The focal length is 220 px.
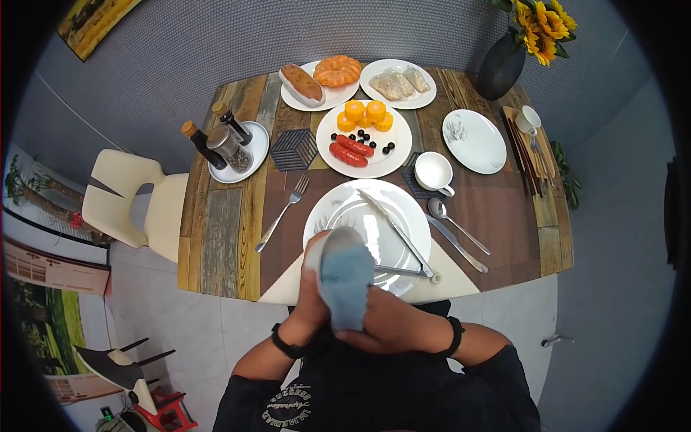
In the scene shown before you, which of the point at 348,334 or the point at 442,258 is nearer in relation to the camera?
the point at 348,334

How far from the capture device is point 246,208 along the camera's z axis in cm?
49.3

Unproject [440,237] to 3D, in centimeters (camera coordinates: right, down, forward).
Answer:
(20.7, 5.1, 44.4)

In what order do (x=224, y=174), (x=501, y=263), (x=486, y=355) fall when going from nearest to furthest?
(x=486, y=355) → (x=501, y=263) → (x=224, y=174)

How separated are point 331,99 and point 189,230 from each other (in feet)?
1.71

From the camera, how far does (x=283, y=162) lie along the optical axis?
20.38 inches

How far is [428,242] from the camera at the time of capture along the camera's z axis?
1.403 ft

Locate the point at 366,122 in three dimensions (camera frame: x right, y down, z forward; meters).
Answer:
(0.056, -0.217, 0.496)

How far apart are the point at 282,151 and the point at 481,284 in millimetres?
578

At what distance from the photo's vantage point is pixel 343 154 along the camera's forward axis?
0.47 meters

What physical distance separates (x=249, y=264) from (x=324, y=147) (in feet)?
1.03

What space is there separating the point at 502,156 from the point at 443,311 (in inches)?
18.98

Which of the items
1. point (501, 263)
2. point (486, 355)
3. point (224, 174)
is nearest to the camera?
point (486, 355)

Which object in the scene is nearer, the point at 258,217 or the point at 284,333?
the point at 284,333

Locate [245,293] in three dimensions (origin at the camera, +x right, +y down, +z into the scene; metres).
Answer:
(-0.221, 0.180, 0.443)

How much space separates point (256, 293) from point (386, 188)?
366 millimetres

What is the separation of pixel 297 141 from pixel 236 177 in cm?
17.9

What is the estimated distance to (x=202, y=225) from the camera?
49.1 cm

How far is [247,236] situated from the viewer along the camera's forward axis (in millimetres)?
476

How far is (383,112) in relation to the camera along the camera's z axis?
46.1 centimetres

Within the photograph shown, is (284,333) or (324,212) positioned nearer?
(284,333)

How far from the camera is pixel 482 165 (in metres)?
0.48

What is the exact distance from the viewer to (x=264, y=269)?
45.4 cm
